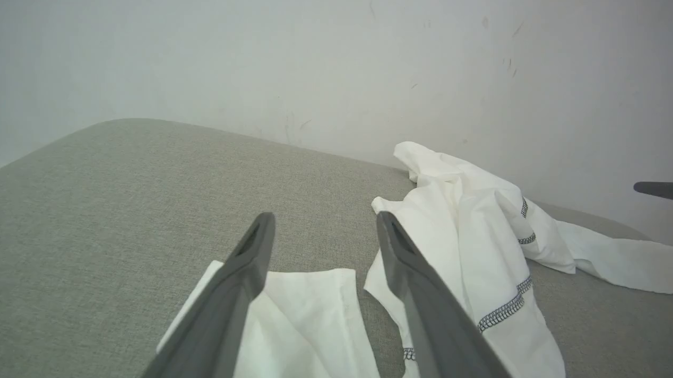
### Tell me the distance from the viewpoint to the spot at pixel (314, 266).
22.0 centimeters

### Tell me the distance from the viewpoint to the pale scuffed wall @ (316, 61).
48.9 centimeters

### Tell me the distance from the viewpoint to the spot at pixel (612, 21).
43.2 centimeters

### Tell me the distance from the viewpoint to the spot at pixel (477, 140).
57.0 centimeters

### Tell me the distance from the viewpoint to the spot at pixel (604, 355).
20.5 centimeters

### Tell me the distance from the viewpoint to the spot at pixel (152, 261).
19.6 centimeters

